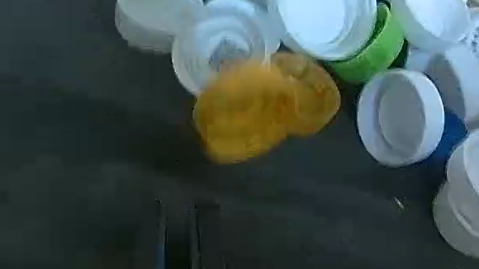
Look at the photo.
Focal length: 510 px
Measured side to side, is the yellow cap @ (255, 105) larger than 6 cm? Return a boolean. false
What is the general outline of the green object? Round, like a ring
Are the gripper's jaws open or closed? The gripper's jaws are slightly open.
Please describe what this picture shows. The picture shows a group of mostly white plastic caps, along with green, blue and blurred orange-yellow items, on a dark surface, with the dark tips of a gripper at the lower edge.
